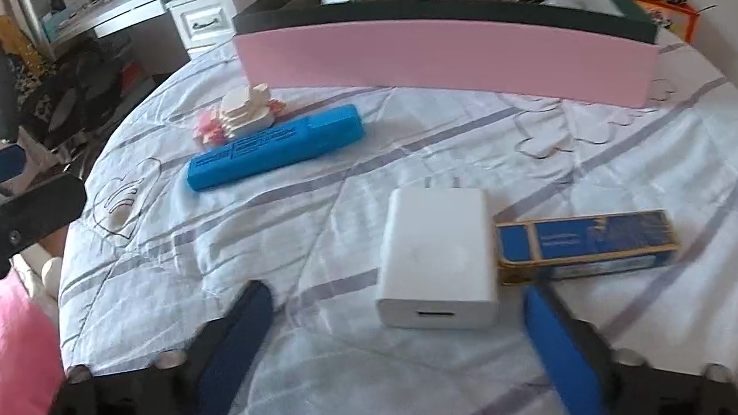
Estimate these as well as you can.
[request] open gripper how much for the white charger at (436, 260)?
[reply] 3.8 cm
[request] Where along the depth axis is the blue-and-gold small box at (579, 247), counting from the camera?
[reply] 11.9 cm
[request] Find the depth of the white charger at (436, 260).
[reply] 11.6 cm
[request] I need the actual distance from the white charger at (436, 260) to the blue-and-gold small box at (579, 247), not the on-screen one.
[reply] 5.4 cm
